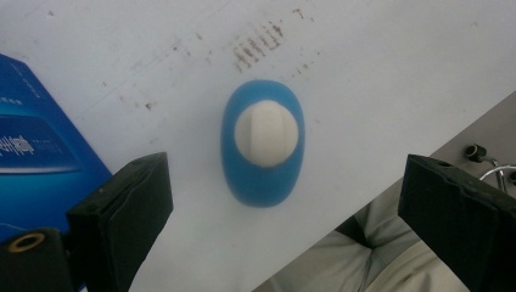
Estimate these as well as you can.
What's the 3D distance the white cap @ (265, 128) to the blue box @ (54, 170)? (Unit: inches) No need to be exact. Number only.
8
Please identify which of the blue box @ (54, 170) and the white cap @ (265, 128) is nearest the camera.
white cap
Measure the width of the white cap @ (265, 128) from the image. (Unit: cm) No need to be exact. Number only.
3
